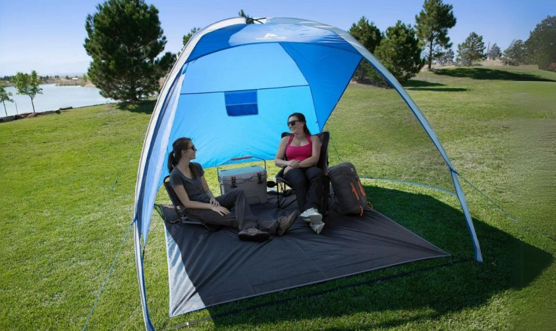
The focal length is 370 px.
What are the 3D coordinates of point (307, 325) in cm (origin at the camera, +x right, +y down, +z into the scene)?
(19, 103, 240)

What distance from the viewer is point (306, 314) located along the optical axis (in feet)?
8.23

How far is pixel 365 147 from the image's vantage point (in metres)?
7.23

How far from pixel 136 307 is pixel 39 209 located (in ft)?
9.62

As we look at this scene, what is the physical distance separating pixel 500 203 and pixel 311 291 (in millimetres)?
2617

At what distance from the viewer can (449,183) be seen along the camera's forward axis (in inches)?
137

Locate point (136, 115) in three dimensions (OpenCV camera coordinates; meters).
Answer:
(-4.53, -1.60, 11.95)

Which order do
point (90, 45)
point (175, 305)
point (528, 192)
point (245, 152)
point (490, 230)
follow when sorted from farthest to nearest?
point (90, 45) > point (245, 152) > point (490, 230) > point (175, 305) > point (528, 192)

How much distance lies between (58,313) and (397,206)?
3.41 meters

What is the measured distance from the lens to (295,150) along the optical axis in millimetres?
4508

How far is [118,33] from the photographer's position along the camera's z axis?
38.1 feet

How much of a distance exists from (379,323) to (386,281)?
1.63ft

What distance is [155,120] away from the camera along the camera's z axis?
297 centimetres

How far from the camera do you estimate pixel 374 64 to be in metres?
3.51

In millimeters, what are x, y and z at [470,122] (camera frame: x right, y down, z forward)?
(4669, -1047, 9047)

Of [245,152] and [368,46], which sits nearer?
[245,152]

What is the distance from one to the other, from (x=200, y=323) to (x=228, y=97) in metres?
3.38

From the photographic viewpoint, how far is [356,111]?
670 centimetres

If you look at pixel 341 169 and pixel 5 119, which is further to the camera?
pixel 5 119

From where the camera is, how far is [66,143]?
9039mm

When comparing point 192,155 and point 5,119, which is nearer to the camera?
point 192,155

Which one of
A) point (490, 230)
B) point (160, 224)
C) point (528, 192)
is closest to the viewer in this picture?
point (528, 192)

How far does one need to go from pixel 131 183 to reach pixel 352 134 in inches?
181
